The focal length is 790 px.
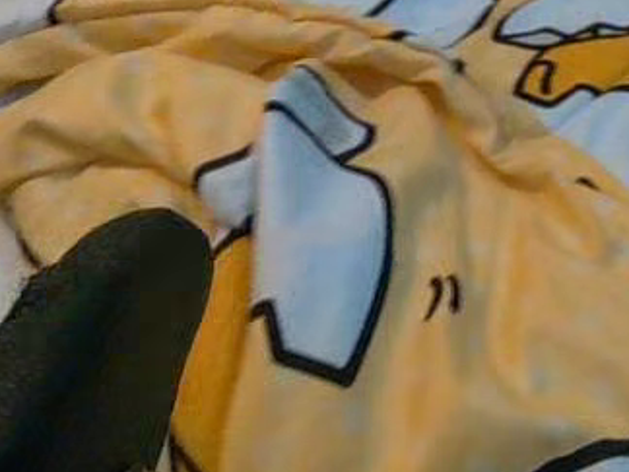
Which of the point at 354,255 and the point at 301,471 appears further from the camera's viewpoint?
the point at 354,255

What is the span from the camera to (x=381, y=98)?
38.7 centimetres

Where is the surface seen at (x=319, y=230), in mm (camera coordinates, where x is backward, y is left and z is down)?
(-307, -2, -2)

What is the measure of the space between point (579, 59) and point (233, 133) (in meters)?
0.21

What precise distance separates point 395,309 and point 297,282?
3.7 centimetres

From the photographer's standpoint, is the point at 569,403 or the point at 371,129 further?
the point at 371,129

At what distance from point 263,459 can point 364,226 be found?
9.5 centimetres

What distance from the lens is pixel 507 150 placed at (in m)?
0.36

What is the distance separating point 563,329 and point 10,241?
11.95 inches

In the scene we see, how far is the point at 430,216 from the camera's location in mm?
330

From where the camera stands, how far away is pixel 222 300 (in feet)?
1.05

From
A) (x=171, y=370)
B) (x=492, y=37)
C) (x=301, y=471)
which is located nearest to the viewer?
(x=171, y=370)

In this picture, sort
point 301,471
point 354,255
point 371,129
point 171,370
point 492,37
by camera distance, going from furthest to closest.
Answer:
point 492,37
point 371,129
point 354,255
point 301,471
point 171,370

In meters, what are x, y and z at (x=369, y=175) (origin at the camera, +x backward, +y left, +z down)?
(-0.335, -0.024, -0.025)

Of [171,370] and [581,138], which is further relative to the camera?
[581,138]

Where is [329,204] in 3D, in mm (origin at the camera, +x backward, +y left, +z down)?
(-319, -6, -12)

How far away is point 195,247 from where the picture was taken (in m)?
0.10

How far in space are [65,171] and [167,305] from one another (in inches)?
12.48

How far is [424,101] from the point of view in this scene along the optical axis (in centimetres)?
38.1

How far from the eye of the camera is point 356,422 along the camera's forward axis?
269 mm

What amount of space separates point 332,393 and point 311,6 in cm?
22.4

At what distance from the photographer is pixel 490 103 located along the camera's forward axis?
1.231ft

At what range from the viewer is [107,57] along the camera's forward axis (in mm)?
431
